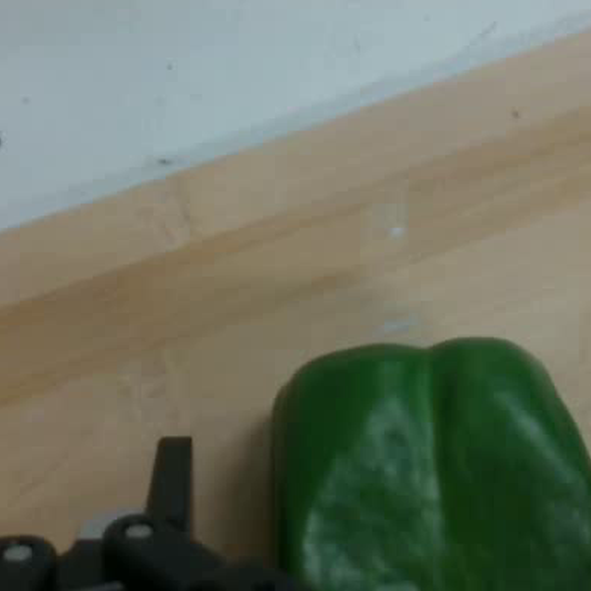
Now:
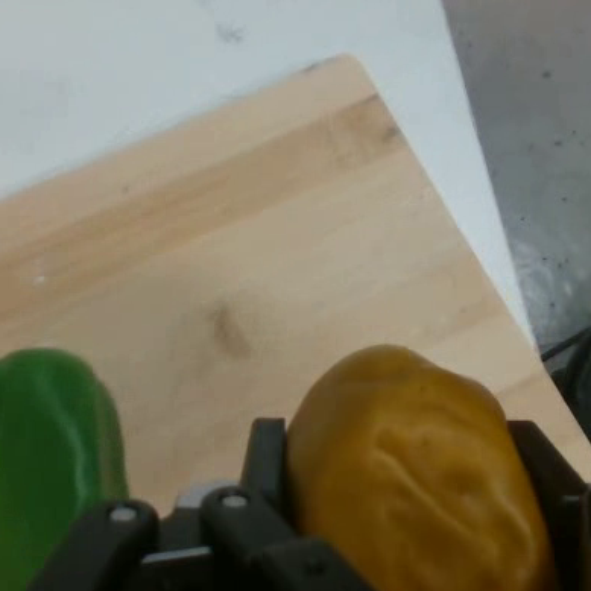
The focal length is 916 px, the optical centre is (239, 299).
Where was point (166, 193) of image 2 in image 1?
[572, 123]
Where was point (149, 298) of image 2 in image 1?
[551, 268]
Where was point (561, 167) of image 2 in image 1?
out of view
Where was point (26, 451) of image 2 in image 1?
[498, 496]
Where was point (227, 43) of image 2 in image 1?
out of view
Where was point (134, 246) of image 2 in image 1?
[528, 194]
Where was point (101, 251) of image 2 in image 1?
[481, 197]
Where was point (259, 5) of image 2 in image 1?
out of view
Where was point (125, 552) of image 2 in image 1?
on the gripper
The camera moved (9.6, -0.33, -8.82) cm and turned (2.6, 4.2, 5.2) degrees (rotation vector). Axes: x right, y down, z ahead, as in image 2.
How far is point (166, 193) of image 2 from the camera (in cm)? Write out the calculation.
Match in image 1: (572, 123)
Lens distortion: small
With the camera's turn undone = (572, 123) rotated by (-2.6, -4.2, -5.2) degrees = (481, 144)
Disparity in x = 481 - 166 = 315 px
Pixels from centre = 481 - 239 = 242 px
Depth = (focal length * move right - pixels from centre * move ahead) / disparity = (916 * 9.6 - 242 * (-8.82)) / 315 = (8793.6 - (-2134.44)) / 315 = 10928.04 / 315 = 34.7 cm
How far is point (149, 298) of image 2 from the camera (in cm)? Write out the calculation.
Match in image 1: (551, 268)
Lens distortion: small
With the camera's turn undone = (551, 268) rotated by (-2.6, -4.2, -5.2) degrees = (475, 285)
Disparity in x = 475 - 149 = 326 px
Pixels from centre = 475 - 239 = 236 px
Depth = (focal length * move right - pixels from centre * move ahead) / disparity = (916 * 9.6 - 236 * (-8.82)) / 326 = (8793.6 - (-2081.52)) / 326 = 10875.12 / 326 = 33.4 cm
